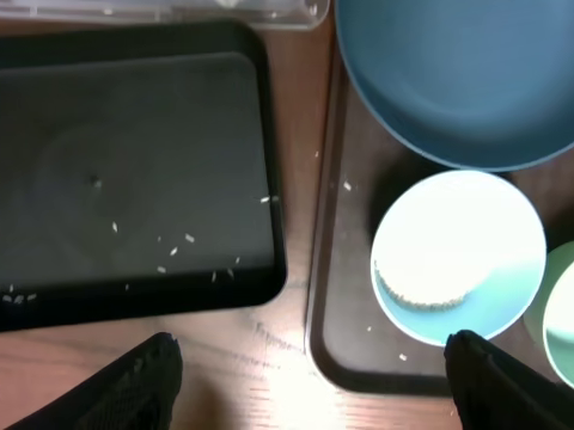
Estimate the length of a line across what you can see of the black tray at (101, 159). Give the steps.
Actual size ≈ 20.2 cm
Edges: (83, 33), (106, 317)
Apparent size = √((106 − 83)² + (317 − 33)²) = 285 px
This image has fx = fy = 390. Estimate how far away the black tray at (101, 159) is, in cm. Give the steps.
Depth = focal length × actual size ÷ apparent size = 390 × 20.2 ÷ 285 = 27.6 cm
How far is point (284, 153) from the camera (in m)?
0.290
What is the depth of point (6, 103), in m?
0.274
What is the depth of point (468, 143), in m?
0.277
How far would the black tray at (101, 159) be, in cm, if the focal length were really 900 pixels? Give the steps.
Depth = focal length × actual size ÷ apparent size = 900 × 20.2 ÷ 285 = 63.8 cm
